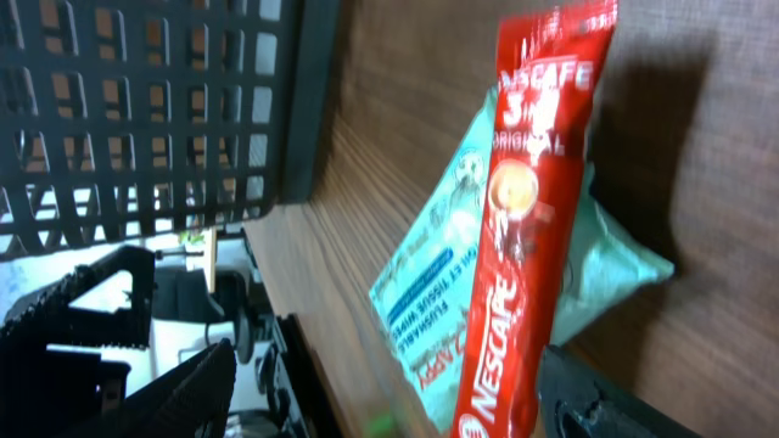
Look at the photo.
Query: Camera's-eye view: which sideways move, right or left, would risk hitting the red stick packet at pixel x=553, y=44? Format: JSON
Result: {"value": "right"}
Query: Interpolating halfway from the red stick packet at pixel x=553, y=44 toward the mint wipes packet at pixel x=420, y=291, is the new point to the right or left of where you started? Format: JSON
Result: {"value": "left"}
